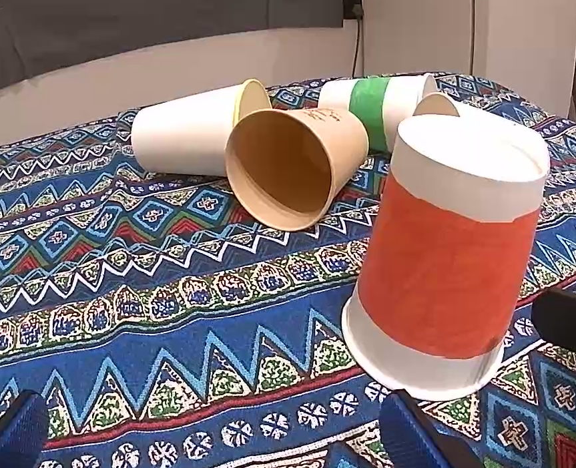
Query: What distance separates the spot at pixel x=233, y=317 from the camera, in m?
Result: It's 0.184 m away.
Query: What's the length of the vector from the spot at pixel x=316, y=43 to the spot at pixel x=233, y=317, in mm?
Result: roughly 1164 mm
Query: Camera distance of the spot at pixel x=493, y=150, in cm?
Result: Its depth is about 12.0 cm.
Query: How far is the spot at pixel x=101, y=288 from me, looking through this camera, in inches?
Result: It's roughly 7.8 in from the lens.
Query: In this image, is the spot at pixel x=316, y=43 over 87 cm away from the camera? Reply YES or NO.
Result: YES
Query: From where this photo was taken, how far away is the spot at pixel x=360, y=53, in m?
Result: Around 1.227 m.
